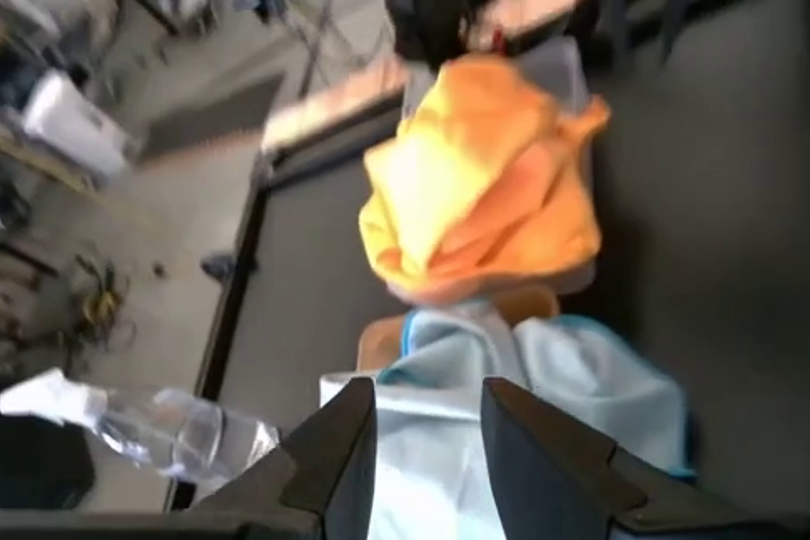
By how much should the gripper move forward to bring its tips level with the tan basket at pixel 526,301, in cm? 30.4 cm.
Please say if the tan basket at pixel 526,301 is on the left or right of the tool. Right, that's it.
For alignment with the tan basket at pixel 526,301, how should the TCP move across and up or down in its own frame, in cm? You'd move 10.3 cm to the right and 8.6 cm down.
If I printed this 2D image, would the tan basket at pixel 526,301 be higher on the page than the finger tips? Yes.
